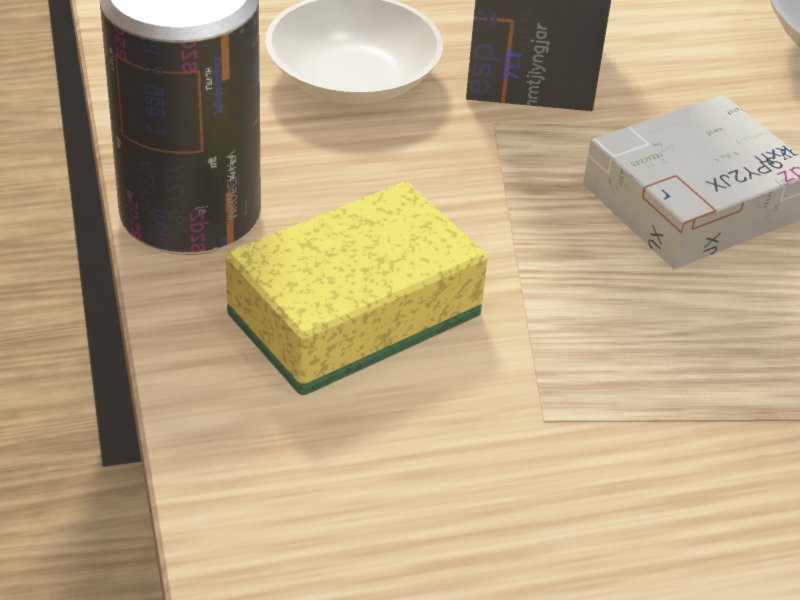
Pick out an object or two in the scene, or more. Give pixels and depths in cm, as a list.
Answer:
- bowl (354, 48): 83.2 cm
- box (696, 180): 72.0 cm

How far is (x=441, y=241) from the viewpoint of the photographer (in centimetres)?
66.8

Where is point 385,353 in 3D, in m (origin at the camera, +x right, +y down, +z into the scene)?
(-0.006, 0.023, 0.661)

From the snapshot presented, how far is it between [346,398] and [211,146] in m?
0.123

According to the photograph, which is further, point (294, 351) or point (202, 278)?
point (202, 278)

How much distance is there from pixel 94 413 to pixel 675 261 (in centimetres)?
97.9

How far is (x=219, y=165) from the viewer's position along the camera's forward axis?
2.211 ft

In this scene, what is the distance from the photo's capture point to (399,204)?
2.249 feet

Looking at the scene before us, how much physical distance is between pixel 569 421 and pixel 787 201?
173mm

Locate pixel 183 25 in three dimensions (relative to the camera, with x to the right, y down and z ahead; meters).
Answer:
(-0.087, -0.111, 0.626)

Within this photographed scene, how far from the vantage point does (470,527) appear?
1.965ft

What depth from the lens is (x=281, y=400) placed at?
2.111 feet

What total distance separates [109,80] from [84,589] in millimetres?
852

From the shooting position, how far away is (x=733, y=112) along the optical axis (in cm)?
76.2

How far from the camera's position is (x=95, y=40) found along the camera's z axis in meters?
0.832

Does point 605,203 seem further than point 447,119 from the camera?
No

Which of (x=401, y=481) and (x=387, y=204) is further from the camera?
(x=387, y=204)

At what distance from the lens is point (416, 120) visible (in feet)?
2.604
